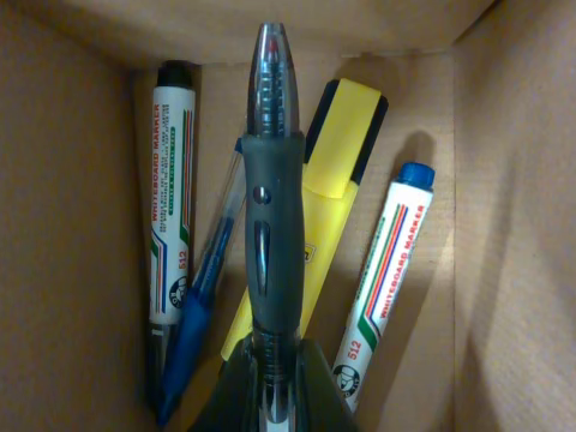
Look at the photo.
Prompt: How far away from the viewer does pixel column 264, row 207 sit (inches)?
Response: Pixel column 264, row 207 sits about 3.0 in away.

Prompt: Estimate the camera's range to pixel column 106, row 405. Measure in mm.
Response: Looks like 133 mm.

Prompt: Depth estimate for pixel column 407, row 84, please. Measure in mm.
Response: 155 mm from the camera.

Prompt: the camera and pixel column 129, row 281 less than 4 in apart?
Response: nope

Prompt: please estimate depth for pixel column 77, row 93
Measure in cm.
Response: I'd say 12.3 cm.

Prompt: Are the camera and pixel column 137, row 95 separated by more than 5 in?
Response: yep

